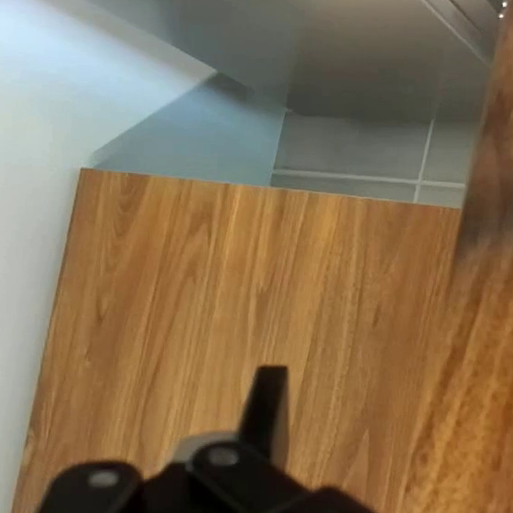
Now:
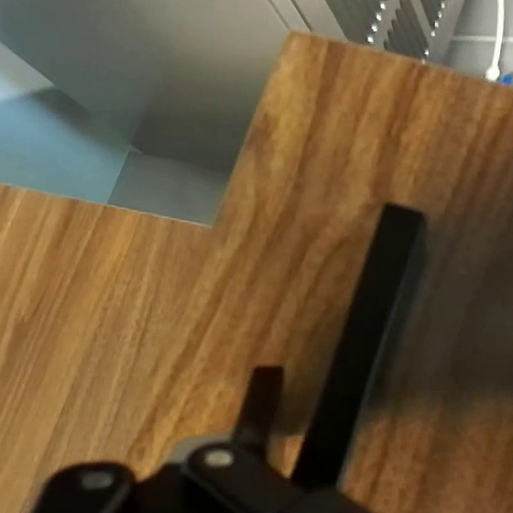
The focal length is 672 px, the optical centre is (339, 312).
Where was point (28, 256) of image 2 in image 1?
[256, 239]
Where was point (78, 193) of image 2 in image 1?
[251, 160]
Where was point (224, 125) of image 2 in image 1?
[378, 86]
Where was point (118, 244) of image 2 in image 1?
[327, 222]
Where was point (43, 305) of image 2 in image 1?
[276, 277]
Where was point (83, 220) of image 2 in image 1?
[295, 205]
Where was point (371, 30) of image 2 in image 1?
out of view
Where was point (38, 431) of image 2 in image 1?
[293, 373]
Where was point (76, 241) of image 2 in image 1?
[292, 223]
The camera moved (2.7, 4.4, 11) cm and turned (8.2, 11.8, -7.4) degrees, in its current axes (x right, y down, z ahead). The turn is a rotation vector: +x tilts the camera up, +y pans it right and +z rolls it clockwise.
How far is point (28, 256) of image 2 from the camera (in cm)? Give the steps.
Same point in image 1: (256, 239)
Lens distortion: small
With the camera's turn undone = (256, 239) rotated by (-8.2, -11.8, 7.4) degrees = (115, 315)
Disparity in x = 115 - 28 = 87 px
Pixels from centre = 115 - 339 = -224 px
Depth = (focal length · move right - pixels from centre · move ahead) / disparity = (672 · 2.7 - (-224) · 11) / 87 = (1814.4 - (-2464)) / 87 = 4278.4 / 87 = 49.2 cm
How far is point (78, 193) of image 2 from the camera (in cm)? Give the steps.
Same point in image 1: (251, 160)
Lens distortion: small
With the camera's turn undone = (251, 160) rotated by (-8.2, -11.8, 7.4) degrees = (123, 235)
Disparity in x = 123 - 78 = 45 px
Pixels from centre = 123 - 339 = -216 px
Depth = (focal length · move right - pixels from centre · move ahead) / disparity = (672 · 2.7 - (-216) · 11) / 45 = (1814.4 - (-2376)) / 45 = 4190.4 / 45 = 93.1 cm
